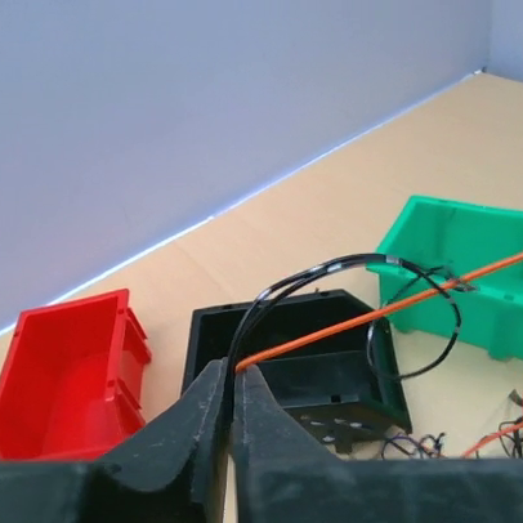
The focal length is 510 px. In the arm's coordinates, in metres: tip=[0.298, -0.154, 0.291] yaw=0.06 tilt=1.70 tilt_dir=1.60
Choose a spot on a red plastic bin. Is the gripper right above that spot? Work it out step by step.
Red plastic bin: pixel (66, 393)
Going straight down, the gripper lands: below the image
Error right in the image: about -0.257 m
Error up in the image: about 0.237 m
Image right, in the arm's axes = (cos(yaw), sin(yaw)) = (cos(0.06), sin(0.06)) = (0.998, 0.060)
Image up, in the arm's axes = (-sin(yaw), cos(yaw)) = (-0.060, 0.998)
Move = error right * image right + error up * image up = -0.257 * (0.998, 0.060) + 0.237 * (-0.060, 0.998) = (-0.271, 0.221) m
Goal = tip + move = (0.298, -0.154) + (-0.271, 0.221) = (0.027, 0.067) m
Distance to move = sqrt((-0.271)^2 + 0.221^2) = 0.350 m
Lined up (within 0.02 m)? 0.350 >= 0.02, so no
